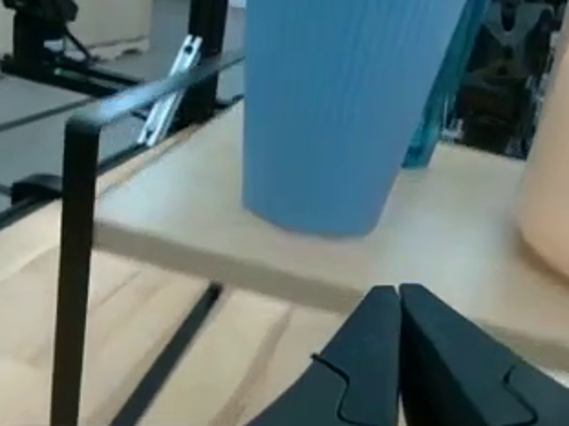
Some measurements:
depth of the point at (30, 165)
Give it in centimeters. Around 268.0 centimeters.
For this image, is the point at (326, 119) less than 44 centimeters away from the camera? yes
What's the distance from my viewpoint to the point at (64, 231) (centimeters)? It's about 19.5 centimeters away.
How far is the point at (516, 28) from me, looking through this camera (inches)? I'd estimate 18.0 inches.
